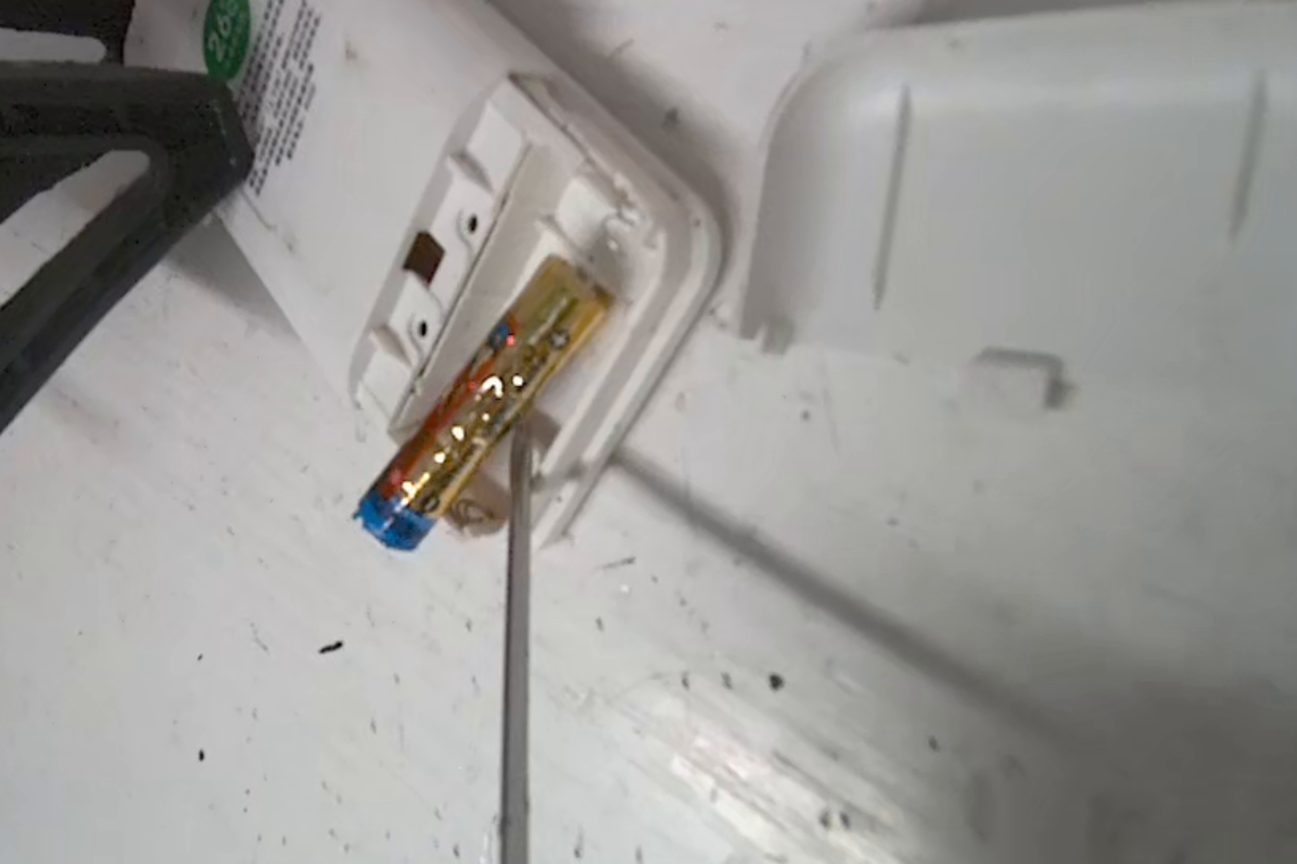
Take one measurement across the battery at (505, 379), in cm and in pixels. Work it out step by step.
True span ≈ 4.3 cm
Edges: (383, 542), (588, 271)
Span in pixels = √((588 - 383)² + (542 - 271)²) = 340 px
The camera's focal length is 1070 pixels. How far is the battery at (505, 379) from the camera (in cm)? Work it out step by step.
Depth = focal length · true span / span in pixels = 1070 · 4.3 / 340 = 13.5 cm
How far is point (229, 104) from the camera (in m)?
0.163
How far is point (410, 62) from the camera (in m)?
0.139
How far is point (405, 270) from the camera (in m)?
0.143
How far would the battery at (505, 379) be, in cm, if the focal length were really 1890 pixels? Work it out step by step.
Depth = focal length · true span / span in pixels = 1890 · 4.3 / 340 = 23.9 cm
